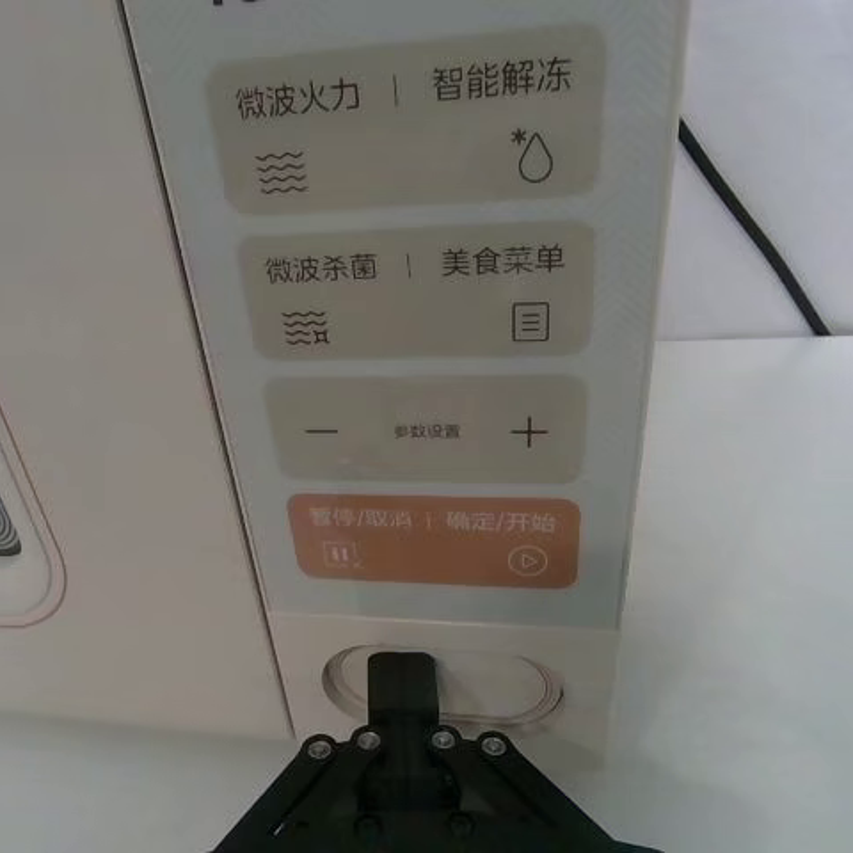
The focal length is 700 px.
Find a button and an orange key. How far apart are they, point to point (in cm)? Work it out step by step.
Button: at (498, 690), depth ~ 16.5 cm
Orange key: at (434, 539), depth ~ 14.4 cm
Difference across the image ~ 4.3 cm
Depth difference = 16.5 - 14.4 = 2.1 cm
Distance = sqrt(difference across the image**2 + depth difference**2) = sqrt(4.3**2 + 2.1**2) = 4.8 cm
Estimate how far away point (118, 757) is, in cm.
21.1
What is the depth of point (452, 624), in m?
0.16
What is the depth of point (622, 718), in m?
0.21
